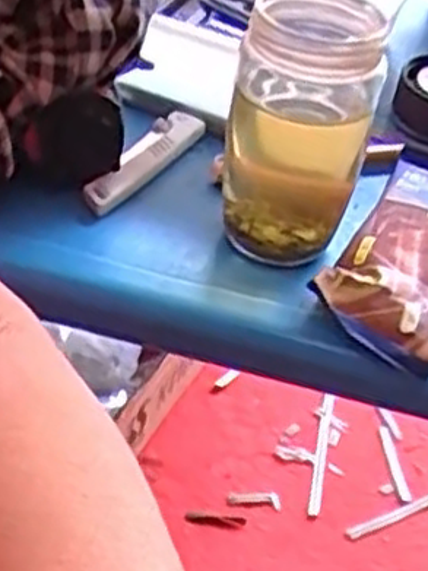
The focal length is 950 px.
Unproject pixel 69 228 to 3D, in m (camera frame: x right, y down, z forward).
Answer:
(-0.083, -0.032, 0.552)

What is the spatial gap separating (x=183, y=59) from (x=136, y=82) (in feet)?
0.148

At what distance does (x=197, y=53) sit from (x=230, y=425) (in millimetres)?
585

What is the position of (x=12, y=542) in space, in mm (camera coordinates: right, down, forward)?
(-48, 60, 218)

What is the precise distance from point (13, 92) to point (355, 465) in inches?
27.04

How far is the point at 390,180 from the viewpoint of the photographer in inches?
24.03

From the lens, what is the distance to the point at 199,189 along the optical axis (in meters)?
0.606

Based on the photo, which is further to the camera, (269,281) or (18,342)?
(269,281)

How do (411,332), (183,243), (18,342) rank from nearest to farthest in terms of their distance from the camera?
1. (18,342)
2. (411,332)
3. (183,243)

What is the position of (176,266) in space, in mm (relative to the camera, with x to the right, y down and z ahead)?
(-21, -10, 540)

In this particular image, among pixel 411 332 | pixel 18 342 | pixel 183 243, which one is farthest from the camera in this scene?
pixel 183 243

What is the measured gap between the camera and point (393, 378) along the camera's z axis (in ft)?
1.661

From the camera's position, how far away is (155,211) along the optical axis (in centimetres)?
58.6

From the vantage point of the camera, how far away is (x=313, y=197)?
57.1 cm

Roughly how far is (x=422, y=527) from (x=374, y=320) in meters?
0.567

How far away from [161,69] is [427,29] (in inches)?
10.30

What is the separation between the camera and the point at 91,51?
506 mm

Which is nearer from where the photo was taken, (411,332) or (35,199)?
(411,332)

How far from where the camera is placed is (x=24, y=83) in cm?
49.5

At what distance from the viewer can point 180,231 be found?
570 mm

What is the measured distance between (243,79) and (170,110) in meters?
0.144

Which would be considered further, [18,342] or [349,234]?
[349,234]

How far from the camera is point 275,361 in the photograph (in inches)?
20.44
